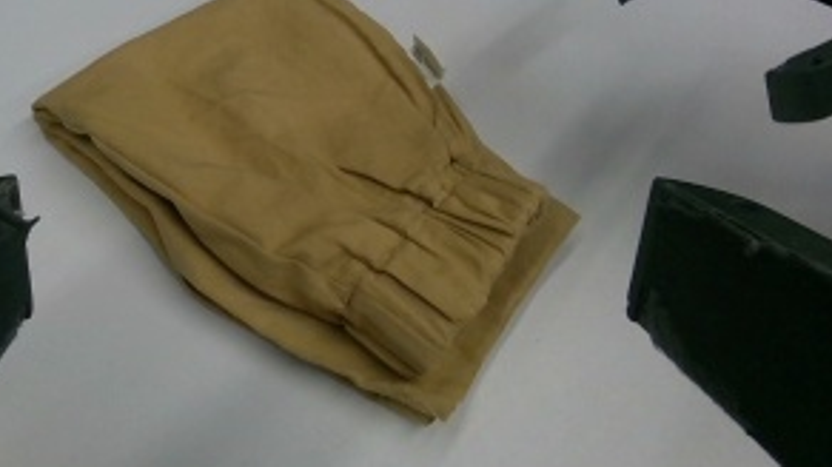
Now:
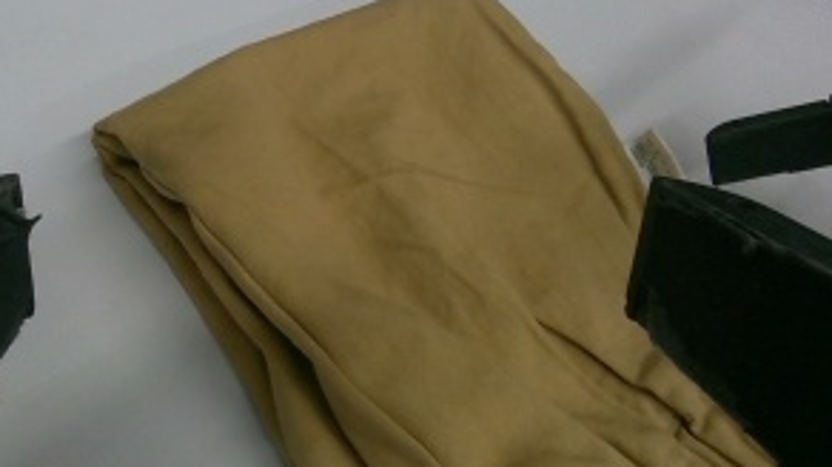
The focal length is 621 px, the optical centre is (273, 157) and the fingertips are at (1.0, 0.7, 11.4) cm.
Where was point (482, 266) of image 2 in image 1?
[295, 140]
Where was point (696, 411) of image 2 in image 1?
[436, 195]
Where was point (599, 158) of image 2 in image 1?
[389, 62]
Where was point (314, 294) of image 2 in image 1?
[174, 165]
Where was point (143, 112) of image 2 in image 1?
[59, 88]
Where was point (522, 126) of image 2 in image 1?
[333, 54]
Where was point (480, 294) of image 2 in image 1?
[293, 156]
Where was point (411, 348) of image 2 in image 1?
[235, 185]
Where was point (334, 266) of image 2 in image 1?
[195, 154]
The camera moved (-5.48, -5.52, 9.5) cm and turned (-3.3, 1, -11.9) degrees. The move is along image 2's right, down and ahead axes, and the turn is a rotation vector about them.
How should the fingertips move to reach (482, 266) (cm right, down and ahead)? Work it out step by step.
Same point in image 1: (295, 140)
Lens distortion: small
Corrected for the turn = (295, 140) rotated by (3.3, -1, 11.9) degrees = (291, 108)
Parallax in x = 291 - 482 = -191 px
Pixels from centre = 291 - 273 = 18 px
Depth = (focal length × move right - pixels from centre × move ahead) / parallax = (621 × (-5.48) - 18 × 9.5) / (-191) = (-3403.08 - 171) / (-191) = -3574.08 / (-191) = 18.7 cm
Right of the camera = (x - centre x) × depth / focal length = (482 - 273) × 18.7 / 621 = 6.3 cm
Down from the camera = (y - centre y) × depth / focal length = (266 - 157) × 18.7 / 621 = 3.3 cm
Offset = (right, down, depth) - fingertips = (6.3, 3.3, 18.7) - (1.0, 0.7, 11.4) = (5.3, 2.6, 7.3) cm
Is that point where the fingertips would close? no
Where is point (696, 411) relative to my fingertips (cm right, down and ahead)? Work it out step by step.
Same point in image 1: (436, 195)
Lens distortion: small
Corrected for the turn = (436, 195) rotated by (3.3, -1, 11.9) degrees = (416, 191)
Parallax in x = 416 - 696 = -280 px
Pixels from centre = 416 - 273 = 143 px
Depth = (focal length × move right - pixels from centre × move ahead) / parallax = (621 × (-5.48) - 143 × 9.5) / (-280) = (-3403.08 - 1358.5) / (-280) = -4761.58 / (-280) = 17.0 cm
Right of the camera ≈ 11.7 cm
Down from the camera ≈ 7.1 cm
Offset = (right, down, depth) - fingertips = (11.7, 7.1, 17.0) - (1.0, 0.7, 11.4) = (10.7, 6.4, 5.6) cm
Is that point where the fingertips would close? no
